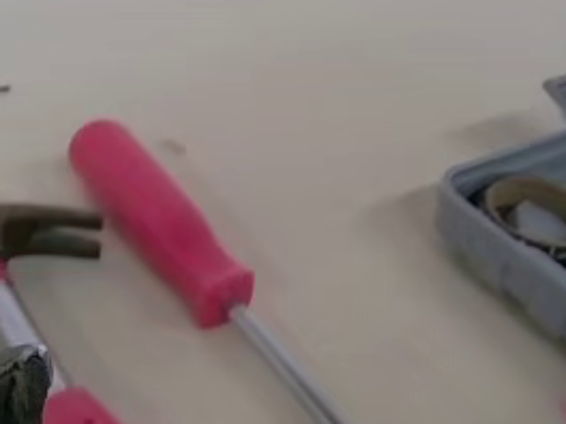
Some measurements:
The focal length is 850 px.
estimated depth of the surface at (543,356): 24.5 centimeters.
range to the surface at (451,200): 27.5 centimeters.
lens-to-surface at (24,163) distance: 28.0 centimeters.
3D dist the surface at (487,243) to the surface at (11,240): 14.2 centimeters.
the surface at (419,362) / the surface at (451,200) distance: 6.3 centimeters.
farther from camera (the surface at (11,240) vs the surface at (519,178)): The surface at (519,178).
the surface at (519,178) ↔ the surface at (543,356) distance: 6.8 centimeters.
